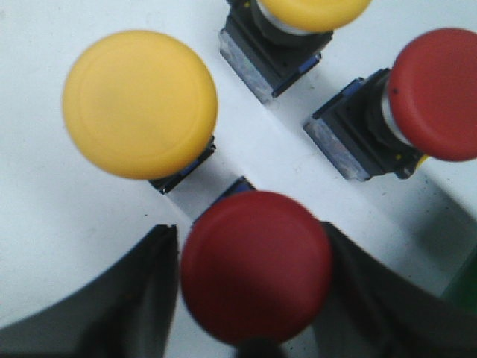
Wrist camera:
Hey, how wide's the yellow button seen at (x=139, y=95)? around 3.8 centimetres
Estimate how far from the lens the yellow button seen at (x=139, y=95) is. around 9.0 centimetres
